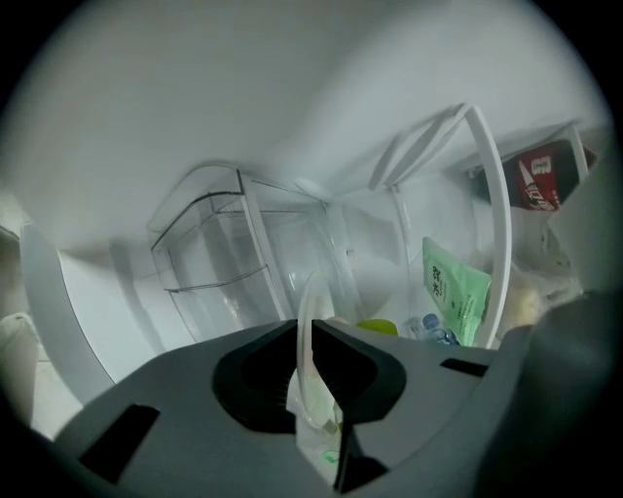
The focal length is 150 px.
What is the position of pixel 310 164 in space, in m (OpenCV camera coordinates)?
(0.002, -0.078, 0.124)

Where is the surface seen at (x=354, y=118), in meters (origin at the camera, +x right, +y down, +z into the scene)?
(0.028, -0.078, 0.068)

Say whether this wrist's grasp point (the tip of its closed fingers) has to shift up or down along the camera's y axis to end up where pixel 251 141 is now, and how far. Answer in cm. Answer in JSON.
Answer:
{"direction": "up", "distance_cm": 11.5}

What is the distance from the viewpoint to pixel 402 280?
338 millimetres

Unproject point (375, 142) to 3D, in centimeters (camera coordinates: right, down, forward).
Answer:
(5.6, -9.0, 10.1)

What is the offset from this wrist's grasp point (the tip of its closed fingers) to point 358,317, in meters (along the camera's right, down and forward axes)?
(0.132, 0.135, 0.266)

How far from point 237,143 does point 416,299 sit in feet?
1.532

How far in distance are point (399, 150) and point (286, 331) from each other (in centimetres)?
18.9

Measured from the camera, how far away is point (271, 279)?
0.102 metres

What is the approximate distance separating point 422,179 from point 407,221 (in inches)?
4.11

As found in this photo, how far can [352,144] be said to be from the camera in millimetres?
100

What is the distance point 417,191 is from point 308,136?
32.2cm

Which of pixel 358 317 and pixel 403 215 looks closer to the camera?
pixel 403 215

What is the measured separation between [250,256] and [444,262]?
0.743 ft

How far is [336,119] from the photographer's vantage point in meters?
0.067

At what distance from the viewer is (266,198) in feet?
0.519

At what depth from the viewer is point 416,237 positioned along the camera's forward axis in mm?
304

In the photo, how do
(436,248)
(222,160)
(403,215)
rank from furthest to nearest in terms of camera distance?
(403,215) > (436,248) > (222,160)

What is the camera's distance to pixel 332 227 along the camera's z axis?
1.168ft

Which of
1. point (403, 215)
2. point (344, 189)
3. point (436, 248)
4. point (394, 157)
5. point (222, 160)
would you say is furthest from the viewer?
point (403, 215)

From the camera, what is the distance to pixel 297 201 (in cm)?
22.5

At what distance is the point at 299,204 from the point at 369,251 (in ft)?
0.701

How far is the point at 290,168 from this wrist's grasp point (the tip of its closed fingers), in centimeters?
12.8

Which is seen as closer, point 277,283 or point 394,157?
point 277,283

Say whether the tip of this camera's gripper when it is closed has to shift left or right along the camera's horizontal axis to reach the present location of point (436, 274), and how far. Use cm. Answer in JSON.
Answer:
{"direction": "right", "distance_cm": 18.2}

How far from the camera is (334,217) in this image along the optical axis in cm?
35.2
